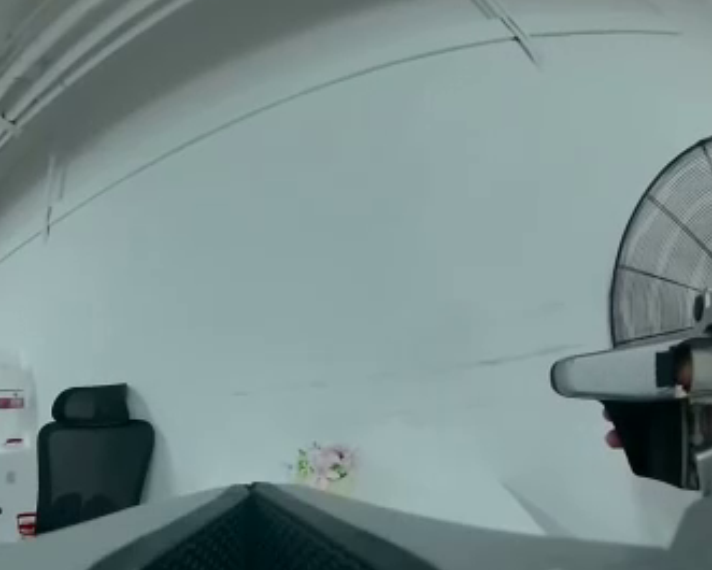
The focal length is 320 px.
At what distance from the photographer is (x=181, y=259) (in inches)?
43.54

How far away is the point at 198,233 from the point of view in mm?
1125

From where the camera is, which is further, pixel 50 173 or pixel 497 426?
pixel 50 173

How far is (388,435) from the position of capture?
2.818ft

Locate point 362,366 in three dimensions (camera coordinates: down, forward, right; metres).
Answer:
(0.228, 0.921, 0.024)

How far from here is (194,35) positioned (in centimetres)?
146.8

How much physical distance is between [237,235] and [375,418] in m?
0.75

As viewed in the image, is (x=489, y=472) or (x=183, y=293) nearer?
(x=489, y=472)

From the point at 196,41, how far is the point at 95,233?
1190 millimetres

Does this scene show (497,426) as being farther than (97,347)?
No

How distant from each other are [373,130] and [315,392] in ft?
2.89

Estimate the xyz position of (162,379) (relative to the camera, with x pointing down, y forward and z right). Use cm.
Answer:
(33.9, 98.5, -67.9)

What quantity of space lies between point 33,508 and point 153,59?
260.6 centimetres

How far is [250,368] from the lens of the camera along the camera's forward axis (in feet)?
3.14

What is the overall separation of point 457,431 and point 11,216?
2.89 m

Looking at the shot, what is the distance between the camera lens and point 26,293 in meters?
1.24

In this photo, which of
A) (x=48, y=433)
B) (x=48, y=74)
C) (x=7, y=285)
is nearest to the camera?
(x=48, y=433)

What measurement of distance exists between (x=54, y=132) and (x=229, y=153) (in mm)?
1667

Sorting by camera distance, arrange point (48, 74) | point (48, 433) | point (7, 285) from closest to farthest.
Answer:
point (48, 433) < point (48, 74) < point (7, 285)

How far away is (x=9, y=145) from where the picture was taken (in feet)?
5.54

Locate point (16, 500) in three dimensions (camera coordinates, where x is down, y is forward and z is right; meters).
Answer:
(1.013, 0.743, -1.508)

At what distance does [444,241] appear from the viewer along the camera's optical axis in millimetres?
986

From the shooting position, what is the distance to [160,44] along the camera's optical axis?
59.69 inches
